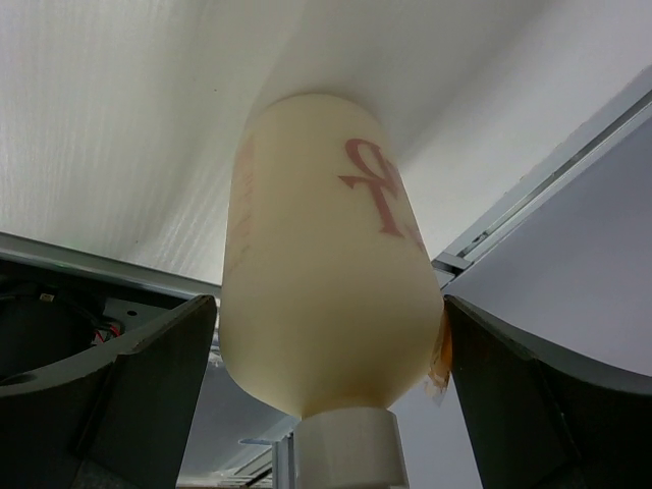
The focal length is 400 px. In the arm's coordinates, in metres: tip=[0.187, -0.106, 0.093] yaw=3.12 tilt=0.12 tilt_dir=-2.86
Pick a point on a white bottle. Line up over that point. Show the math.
White bottle: pixel (331, 311)
Where the gripper would land: (307, 160)
Gap right in the picture: about -0.001 m
Gap up in the picture: about 0.034 m (measured parallel to the ground, though from here the point appears below the landing spot)
Picture right, in the arm's axes = (cos(yaw), sin(yaw)) = (cos(3.12), sin(3.12)) = (-1.000, 0.022)
Picture up, in the arm's axes = (-sin(yaw), cos(yaw)) = (-0.022, -1.000)
Move = gap right * picture right + gap up * picture up = -0.001 * (-1.000, 0.022) + 0.034 * (-0.022, -1.000) = (0.000, -0.034) m
Goal = tip + move = (0.187, -0.106) + (0.000, -0.034) = (0.187, -0.140) m
Length of the move = sqrt(0.000^2 + (-0.034)^2) = 0.034 m
Lined up already (within 0.02 m)? 0.034 >= 0.02, so no
